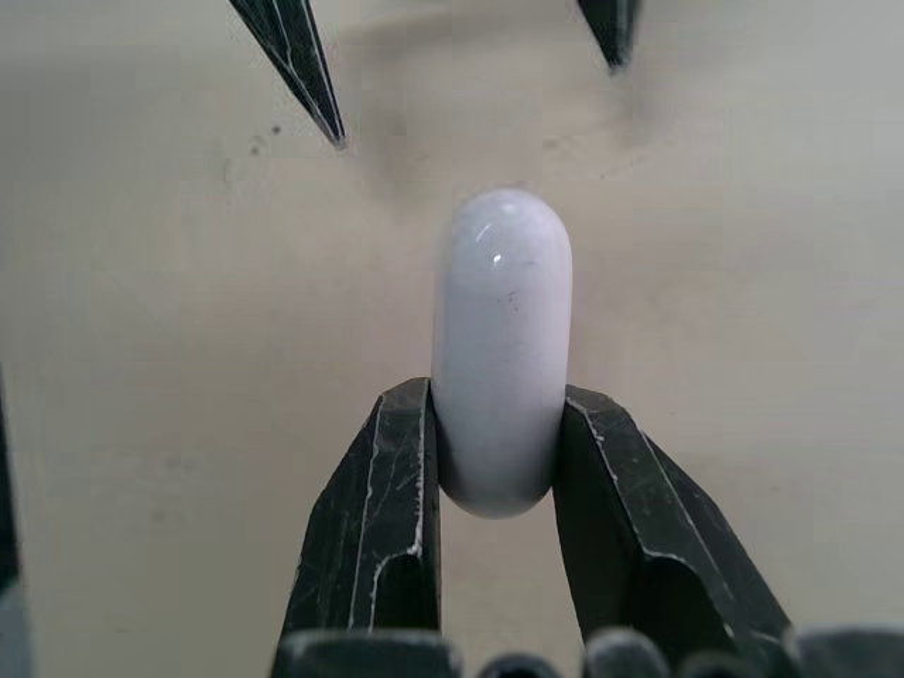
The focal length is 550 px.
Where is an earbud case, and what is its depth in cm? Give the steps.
Pixel: (502, 332)
Edges: (432, 347), (567, 357)
Apparent size = sqrt((567 - 432)^2 + (357 - 347)^2) = 135 px
Actual size: about 2.0 cm
Distance from the camera = focal length * actual size / apparent size = 550 * 2.0 / 135 = 8.1 cm
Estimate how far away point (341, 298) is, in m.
0.150
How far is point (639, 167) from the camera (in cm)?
15.8
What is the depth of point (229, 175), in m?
0.160
